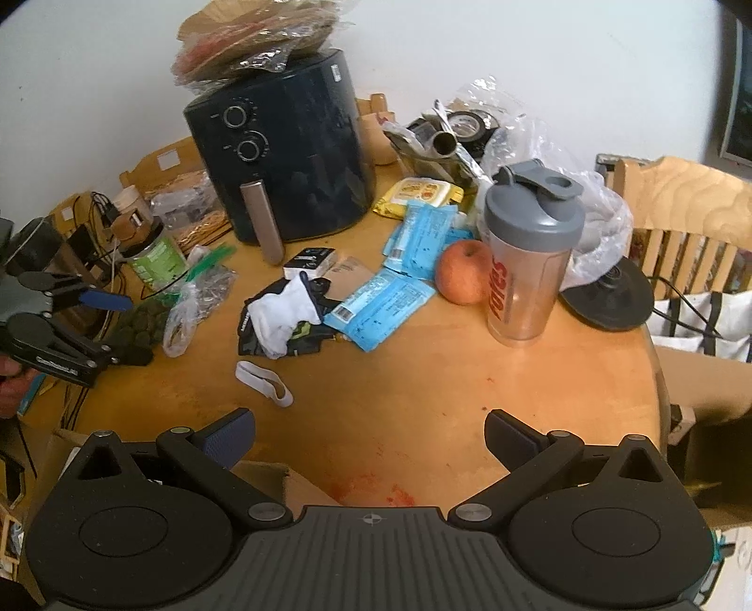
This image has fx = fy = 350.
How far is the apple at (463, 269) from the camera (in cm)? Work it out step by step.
Actual size ≈ 7.6 cm
Endpoints: (458, 304), (468, 239)
Size in pixels = √((468 − 458)² + (304 − 239)²) = 66 px
Distance = focal length × actual size / size in pixels = 350 × 7.6 / 66 = 40.3 cm
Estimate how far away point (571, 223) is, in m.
0.231
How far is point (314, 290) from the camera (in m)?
0.406
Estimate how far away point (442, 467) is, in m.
0.300
